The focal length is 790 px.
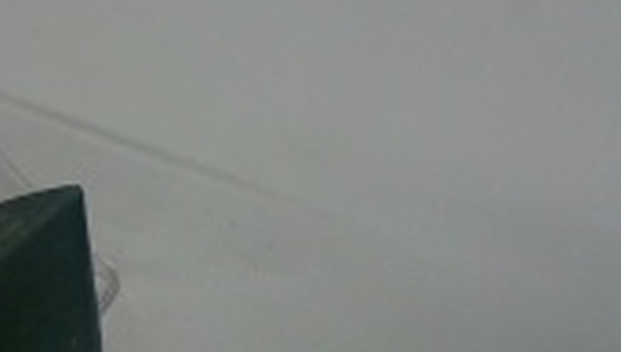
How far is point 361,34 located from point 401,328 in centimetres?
11.5

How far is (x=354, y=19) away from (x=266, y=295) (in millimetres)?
111

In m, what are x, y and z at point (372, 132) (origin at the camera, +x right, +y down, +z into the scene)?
(0.021, -0.014, 0.259)

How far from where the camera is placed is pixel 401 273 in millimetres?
228

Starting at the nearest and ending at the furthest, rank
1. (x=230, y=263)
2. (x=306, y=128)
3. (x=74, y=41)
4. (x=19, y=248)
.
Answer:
1. (x=19, y=248)
2. (x=230, y=263)
3. (x=306, y=128)
4. (x=74, y=41)

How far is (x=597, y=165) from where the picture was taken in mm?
231

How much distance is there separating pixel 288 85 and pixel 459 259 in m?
0.092

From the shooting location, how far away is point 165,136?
0.920ft

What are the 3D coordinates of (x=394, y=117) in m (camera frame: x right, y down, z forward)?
(0.028, -0.019, 0.260)

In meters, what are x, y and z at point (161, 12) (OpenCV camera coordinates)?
(-0.057, -0.064, 0.317)

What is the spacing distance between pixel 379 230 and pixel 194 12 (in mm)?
128

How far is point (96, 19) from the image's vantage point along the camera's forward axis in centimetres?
32.4

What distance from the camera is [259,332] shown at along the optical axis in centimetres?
23.0

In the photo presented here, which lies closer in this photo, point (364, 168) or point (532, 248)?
point (532, 248)

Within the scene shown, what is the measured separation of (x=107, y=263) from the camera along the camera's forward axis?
0.839ft

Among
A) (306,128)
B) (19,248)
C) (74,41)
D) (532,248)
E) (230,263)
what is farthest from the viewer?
(74,41)

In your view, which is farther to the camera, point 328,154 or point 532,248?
point 328,154

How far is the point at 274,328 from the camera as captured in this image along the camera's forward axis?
229 mm

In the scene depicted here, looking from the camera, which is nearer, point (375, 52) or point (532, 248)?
point (532, 248)

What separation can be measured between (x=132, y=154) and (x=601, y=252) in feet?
0.519

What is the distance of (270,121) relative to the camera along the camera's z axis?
0.894 ft

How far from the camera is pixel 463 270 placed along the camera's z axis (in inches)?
8.81
